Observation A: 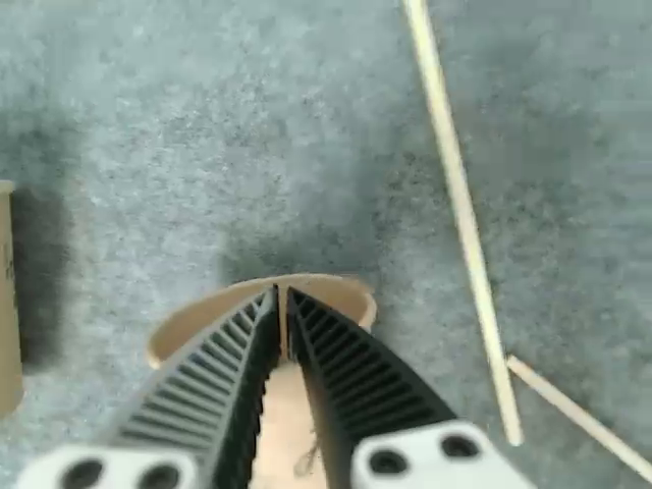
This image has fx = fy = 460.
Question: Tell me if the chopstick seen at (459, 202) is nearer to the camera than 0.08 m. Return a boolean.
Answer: False

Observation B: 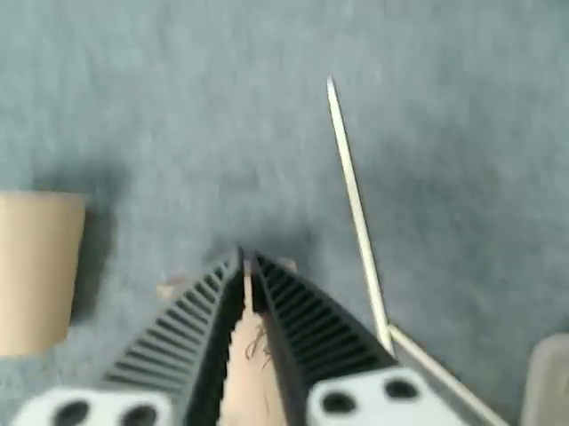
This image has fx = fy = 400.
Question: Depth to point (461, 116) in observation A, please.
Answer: Approximately 0.178 m.

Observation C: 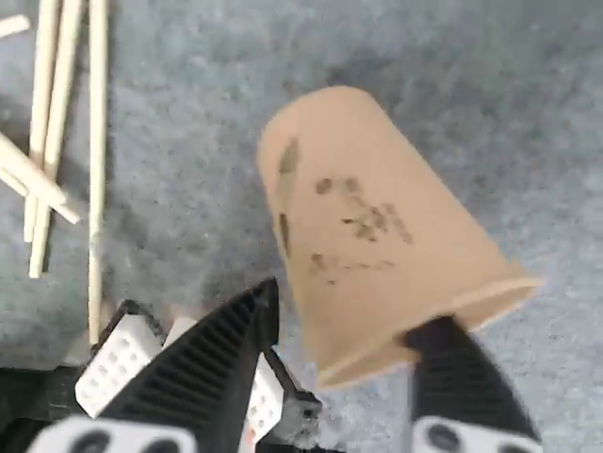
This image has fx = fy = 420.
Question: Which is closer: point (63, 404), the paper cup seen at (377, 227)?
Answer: That would be the paper cup seen at (377, 227).

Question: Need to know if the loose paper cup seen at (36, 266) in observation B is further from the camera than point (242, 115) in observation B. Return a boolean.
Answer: False

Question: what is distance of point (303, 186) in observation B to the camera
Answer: That's 0.265 m.

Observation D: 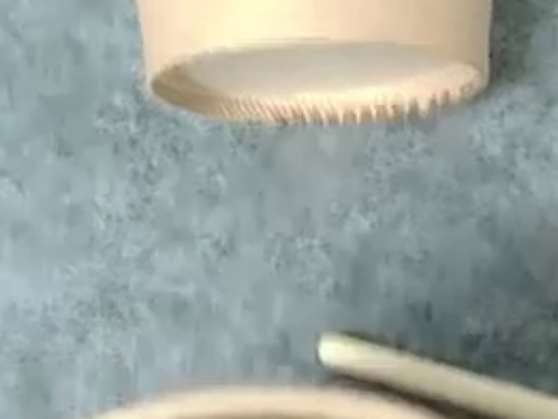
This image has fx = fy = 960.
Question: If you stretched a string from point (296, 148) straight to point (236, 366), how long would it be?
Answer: It comes to 0.038 m.

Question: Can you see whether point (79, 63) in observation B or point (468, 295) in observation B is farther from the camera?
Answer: Point (79, 63) in observation B sits farther back.

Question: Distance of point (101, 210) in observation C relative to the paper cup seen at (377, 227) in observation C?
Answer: Best guess: 0.144 m.

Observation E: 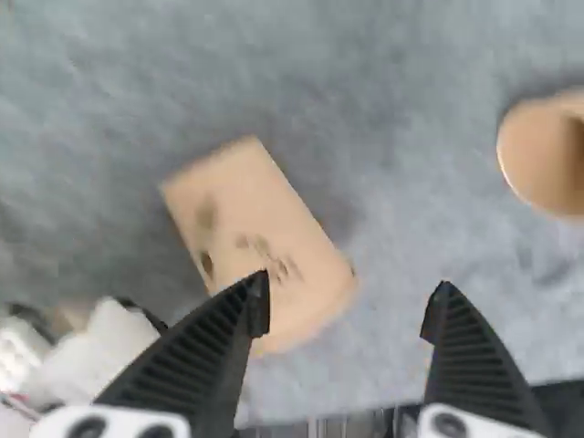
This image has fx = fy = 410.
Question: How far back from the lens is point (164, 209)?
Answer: It's roughly 0.221 m from the lens.

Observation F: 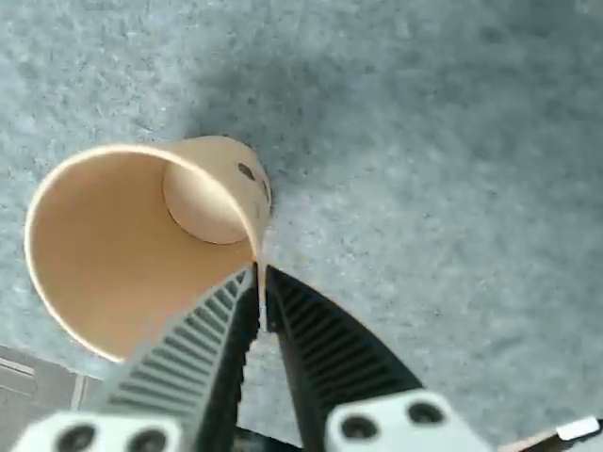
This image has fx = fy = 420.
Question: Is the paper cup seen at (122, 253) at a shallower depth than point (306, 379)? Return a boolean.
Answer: False

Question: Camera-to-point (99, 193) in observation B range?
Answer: Depth: 0.278 m.

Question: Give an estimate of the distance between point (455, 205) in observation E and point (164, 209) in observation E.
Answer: Close to 0.179 m.

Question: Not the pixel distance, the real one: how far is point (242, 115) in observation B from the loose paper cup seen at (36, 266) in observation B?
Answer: Roughly 0.156 m.

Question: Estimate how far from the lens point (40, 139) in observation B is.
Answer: It's about 0.288 m away.

